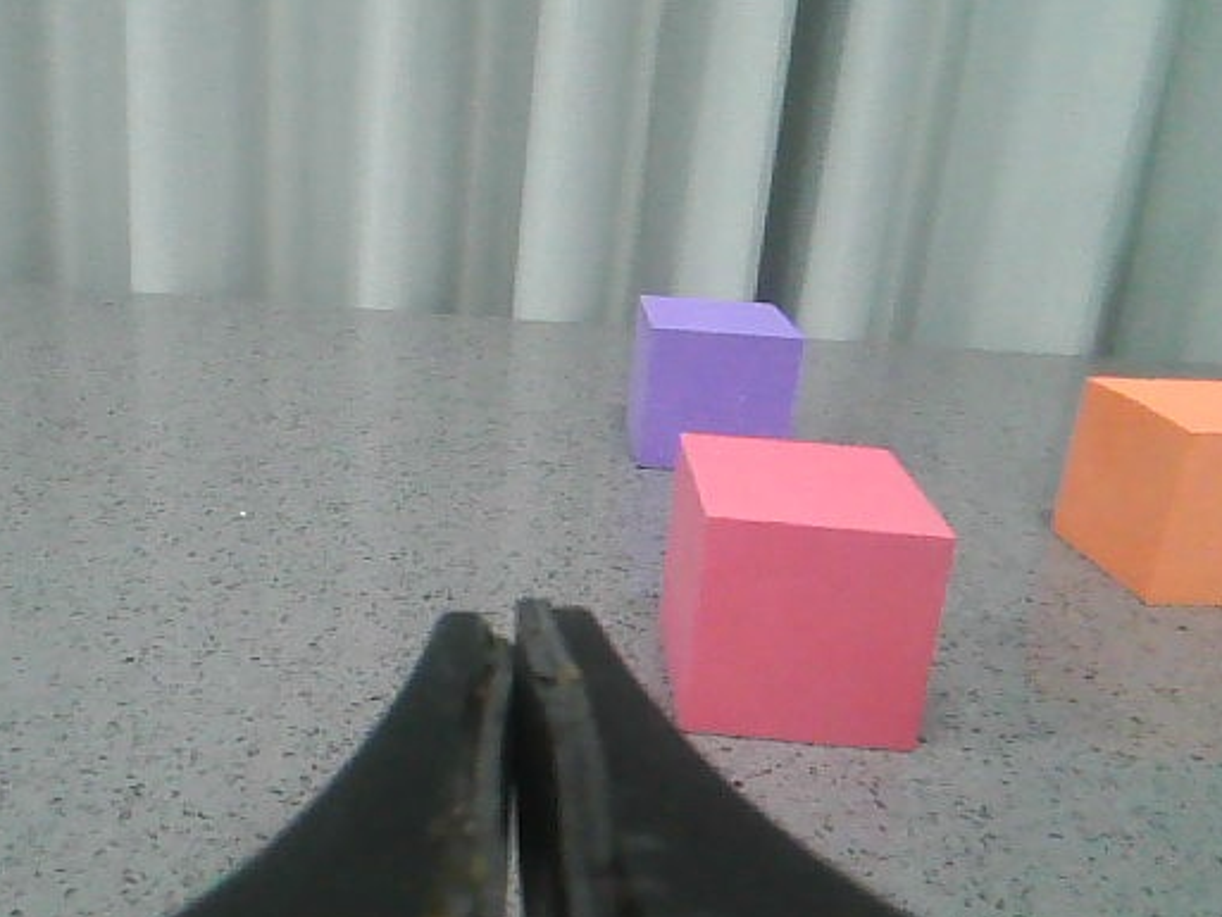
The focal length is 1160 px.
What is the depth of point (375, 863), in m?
0.072
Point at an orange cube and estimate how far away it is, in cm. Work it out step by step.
Location: (1166, 479)
Endpoints: (1161, 379), (1161, 603)
Apparent span = 603 - 379 = 224 px
Physical span ≈ 8.0 cm
Distance = focal length × physical span / apparent span = 1160 × 8.0 / 224 = 41.4 cm
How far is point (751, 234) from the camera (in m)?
0.695
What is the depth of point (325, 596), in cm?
35.4
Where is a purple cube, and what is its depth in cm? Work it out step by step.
Location: (715, 360)
Endpoints: (630, 379), (794, 391)
Apparent span = √((794 - 630)² + (391 - 379)²) = 164 px
Physical span ≈ 6.6 cm
Distance = focal length × physical span / apparent span = 1160 × 6.6 / 164 = 46.7 cm
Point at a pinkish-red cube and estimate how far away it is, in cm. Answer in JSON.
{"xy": [806, 546], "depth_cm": 28.1}
